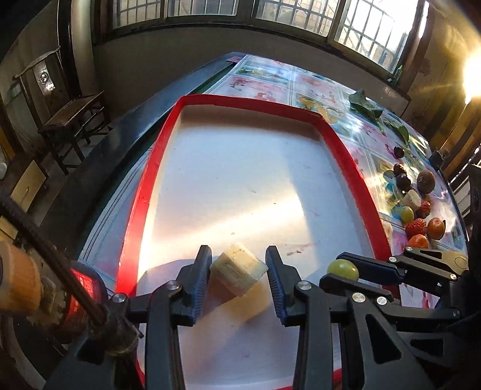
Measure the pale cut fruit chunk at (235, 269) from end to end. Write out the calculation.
Actual size ≈ 2.6 cm
Opposite edges: (222, 284), (252, 253)
Apparent size = √((252 − 222)² + (284 − 253)²) = 43 px
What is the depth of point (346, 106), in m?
0.356
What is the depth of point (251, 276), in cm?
9.8
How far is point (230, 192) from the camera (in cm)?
15.8
